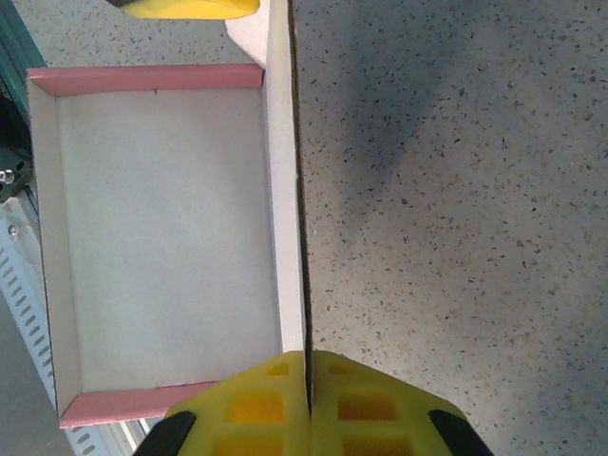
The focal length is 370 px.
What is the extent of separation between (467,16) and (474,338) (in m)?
0.196

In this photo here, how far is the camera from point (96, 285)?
0.227m

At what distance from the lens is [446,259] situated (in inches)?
9.04

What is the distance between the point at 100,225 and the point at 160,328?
7.3 cm

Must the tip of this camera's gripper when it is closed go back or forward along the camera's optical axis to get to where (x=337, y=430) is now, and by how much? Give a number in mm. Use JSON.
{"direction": "back", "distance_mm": 35}

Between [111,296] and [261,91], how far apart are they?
15.7 centimetres

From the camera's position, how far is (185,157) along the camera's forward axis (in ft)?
0.750

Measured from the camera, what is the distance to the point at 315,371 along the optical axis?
3.04 inches

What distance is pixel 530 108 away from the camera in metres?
0.214

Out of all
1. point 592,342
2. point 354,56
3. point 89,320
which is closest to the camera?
point 592,342

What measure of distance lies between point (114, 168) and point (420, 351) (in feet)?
0.724

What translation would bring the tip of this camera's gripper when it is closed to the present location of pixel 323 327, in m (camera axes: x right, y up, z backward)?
(0.011, -0.031, -0.163)

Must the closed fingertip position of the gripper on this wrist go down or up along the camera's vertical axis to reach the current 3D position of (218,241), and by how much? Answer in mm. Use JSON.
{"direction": "up", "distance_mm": 28}

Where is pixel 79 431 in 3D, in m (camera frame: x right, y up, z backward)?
(-0.205, -0.181, -0.334)

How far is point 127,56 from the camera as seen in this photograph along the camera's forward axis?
313 mm

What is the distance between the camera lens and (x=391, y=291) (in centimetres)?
24.1

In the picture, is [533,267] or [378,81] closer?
[533,267]

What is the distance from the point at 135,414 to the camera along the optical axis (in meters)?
0.215

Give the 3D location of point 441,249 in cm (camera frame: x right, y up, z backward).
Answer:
(8.4, -1.1, -23.0)

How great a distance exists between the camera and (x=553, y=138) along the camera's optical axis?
21.0 centimetres

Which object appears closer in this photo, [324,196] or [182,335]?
[182,335]

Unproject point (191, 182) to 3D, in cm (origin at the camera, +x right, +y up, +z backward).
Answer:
(-7.1, 3.0, -23.0)

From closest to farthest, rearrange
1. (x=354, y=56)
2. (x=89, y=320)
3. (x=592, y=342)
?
(x=592, y=342), (x=89, y=320), (x=354, y=56)

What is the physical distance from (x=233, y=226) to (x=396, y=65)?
14.8 cm

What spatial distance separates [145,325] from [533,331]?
0.233 m

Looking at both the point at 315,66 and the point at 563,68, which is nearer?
the point at 563,68

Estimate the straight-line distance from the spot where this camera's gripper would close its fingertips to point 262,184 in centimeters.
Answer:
15.8
